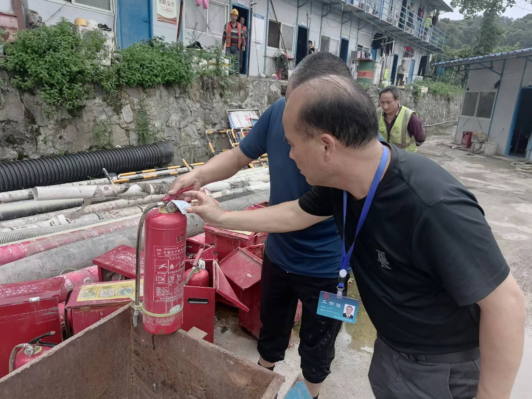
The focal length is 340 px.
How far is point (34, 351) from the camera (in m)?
1.818
